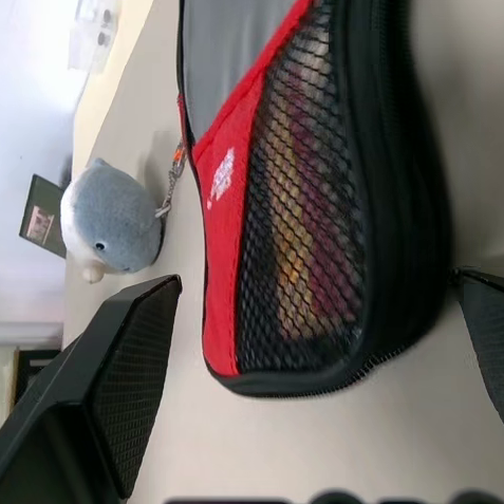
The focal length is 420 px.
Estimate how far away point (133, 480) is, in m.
0.072
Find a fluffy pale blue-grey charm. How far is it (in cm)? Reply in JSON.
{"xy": [112, 228], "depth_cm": 28.6}
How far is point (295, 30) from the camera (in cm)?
13.3
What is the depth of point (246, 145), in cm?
16.0
